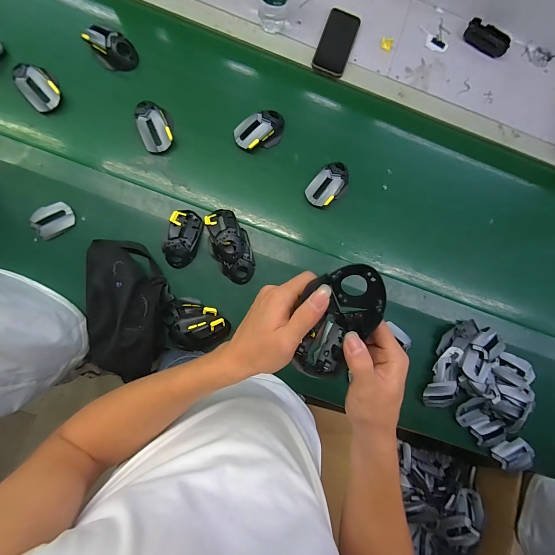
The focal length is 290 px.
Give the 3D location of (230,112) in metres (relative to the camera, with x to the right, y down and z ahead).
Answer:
(-0.104, -0.365, 0.651)

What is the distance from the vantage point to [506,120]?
2.311 feet

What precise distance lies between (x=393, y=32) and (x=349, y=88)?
7.40 inches

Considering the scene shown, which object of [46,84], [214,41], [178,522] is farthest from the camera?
[214,41]

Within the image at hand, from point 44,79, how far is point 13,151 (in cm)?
15.7

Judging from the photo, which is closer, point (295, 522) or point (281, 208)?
point (295, 522)

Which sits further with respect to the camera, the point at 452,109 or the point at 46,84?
the point at 452,109

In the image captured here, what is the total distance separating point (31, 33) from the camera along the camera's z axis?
0.622 m

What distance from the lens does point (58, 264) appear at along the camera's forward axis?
609mm

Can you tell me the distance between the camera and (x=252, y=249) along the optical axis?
62.2cm

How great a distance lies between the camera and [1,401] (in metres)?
0.463

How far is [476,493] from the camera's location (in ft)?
2.366

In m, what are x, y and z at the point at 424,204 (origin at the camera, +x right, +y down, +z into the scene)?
(0.339, -0.168, 0.677)

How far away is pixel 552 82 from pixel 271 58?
0.688 m

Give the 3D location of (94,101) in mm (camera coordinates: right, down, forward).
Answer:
(-391, -377, 628)

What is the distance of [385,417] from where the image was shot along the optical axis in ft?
0.934

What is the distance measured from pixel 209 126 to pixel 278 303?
53.6cm

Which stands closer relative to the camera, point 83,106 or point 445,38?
point 83,106

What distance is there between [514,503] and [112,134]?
120.0 cm

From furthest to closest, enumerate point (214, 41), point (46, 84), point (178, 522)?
point (214, 41) > point (46, 84) > point (178, 522)

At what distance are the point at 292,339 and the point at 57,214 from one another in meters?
0.595

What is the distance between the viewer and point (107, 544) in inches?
7.48

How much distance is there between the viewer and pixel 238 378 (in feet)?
0.931
